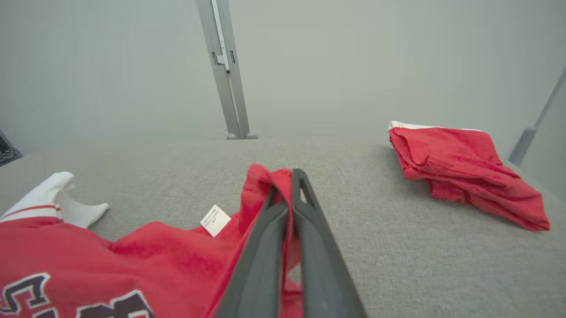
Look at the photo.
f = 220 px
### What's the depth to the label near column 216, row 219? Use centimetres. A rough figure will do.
That's 25 centimetres.

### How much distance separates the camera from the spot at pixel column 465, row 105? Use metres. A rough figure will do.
The camera is 0.65 metres from the spot at pixel column 465, row 105.

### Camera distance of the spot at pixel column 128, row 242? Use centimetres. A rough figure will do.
Roughly 20 centimetres from the viewpoint.

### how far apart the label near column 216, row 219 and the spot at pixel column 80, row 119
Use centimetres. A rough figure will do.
87 centimetres

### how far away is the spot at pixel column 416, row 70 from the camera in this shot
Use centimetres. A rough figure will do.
Somewhere near 61 centimetres.

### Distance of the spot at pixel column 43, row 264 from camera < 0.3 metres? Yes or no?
Yes.

